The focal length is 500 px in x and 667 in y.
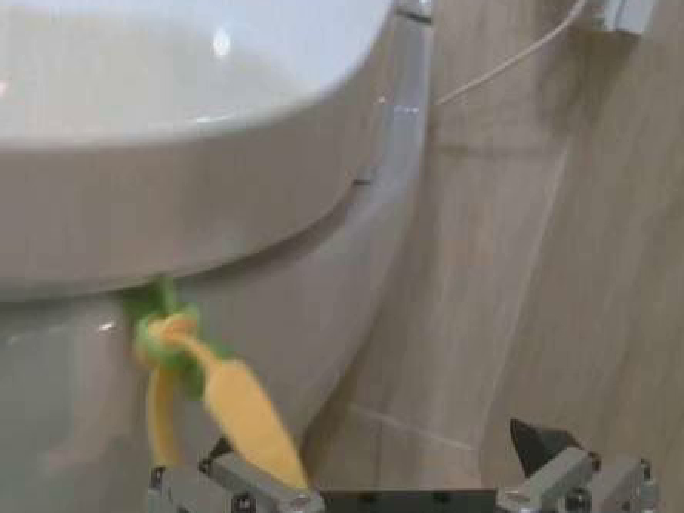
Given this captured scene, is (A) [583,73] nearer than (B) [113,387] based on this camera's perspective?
No

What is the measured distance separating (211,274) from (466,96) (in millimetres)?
655

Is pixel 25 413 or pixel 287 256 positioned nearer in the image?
pixel 25 413

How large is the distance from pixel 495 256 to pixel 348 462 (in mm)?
365

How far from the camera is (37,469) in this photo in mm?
170

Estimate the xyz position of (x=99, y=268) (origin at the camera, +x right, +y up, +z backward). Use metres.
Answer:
(-0.080, -0.003, -0.169)

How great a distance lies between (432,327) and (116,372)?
0.717 meters

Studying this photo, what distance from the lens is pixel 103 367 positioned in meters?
0.178

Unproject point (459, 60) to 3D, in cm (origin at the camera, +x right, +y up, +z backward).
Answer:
(18.5, 23.0, -77.9)

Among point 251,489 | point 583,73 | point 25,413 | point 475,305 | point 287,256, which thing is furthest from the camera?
point 475,305

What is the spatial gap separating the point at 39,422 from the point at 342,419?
2.463ft

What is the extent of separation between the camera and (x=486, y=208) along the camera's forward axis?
2.662ft

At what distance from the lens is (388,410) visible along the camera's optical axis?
898 mm

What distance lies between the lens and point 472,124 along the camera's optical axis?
79.3 centimetres

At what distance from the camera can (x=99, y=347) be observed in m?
0.175

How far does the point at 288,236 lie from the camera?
0.807 feet

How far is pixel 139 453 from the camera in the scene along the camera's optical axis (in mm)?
198
